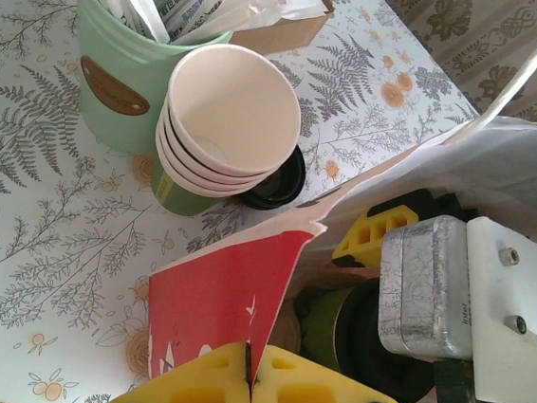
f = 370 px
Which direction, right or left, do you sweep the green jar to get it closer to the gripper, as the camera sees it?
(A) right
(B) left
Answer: A
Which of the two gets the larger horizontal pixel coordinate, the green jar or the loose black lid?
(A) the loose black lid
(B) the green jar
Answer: A
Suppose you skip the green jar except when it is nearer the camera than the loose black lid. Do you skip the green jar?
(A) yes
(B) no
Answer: B
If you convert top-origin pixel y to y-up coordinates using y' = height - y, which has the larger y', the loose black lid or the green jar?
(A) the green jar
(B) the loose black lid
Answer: A
